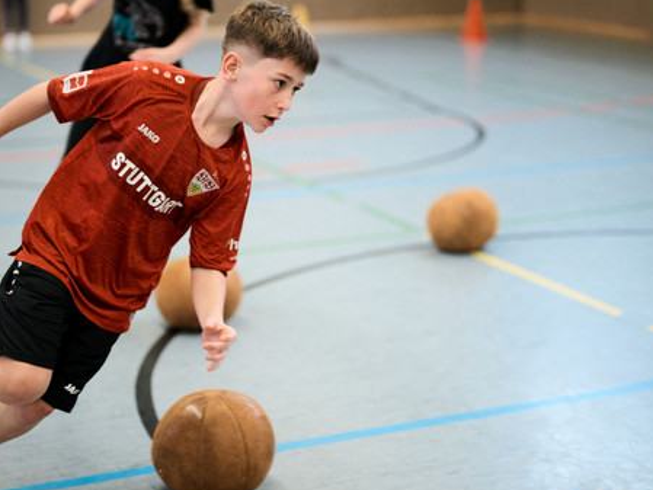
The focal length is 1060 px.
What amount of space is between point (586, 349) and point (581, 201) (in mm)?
2788

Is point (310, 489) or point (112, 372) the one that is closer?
point (310, 489)

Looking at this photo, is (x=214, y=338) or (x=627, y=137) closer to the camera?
(x=214, y=338)

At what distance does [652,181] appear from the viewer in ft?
26.1

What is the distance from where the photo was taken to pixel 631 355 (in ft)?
15.4

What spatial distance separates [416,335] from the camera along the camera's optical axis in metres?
4.87

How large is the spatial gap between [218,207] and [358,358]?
5.76 feet

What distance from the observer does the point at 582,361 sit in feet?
15.1

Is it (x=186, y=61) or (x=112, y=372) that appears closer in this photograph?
(x=112, y=372)

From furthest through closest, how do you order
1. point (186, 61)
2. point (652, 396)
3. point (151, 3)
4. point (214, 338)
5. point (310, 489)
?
point (186, 61)
point (151, 3)
point (652, 396)
point (310, 489)
point (214, 338)

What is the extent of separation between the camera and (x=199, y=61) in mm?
13519

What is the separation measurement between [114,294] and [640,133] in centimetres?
758

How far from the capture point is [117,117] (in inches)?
117

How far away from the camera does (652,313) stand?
17.0ft

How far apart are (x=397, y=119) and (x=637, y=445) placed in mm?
6856

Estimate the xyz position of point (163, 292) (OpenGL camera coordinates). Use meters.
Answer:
(-0.75, -0.22, -4.84)

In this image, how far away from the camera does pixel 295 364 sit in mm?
4531

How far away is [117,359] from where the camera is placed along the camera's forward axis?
4.51m

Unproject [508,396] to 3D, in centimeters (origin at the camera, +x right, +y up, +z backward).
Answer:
(71, -60, -424)

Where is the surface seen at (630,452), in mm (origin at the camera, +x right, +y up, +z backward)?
(1056, -724, -3771)

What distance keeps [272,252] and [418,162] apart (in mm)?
2704

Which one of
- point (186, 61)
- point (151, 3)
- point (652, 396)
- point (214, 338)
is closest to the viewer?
point (214, 338)

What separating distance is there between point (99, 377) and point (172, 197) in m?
1.58
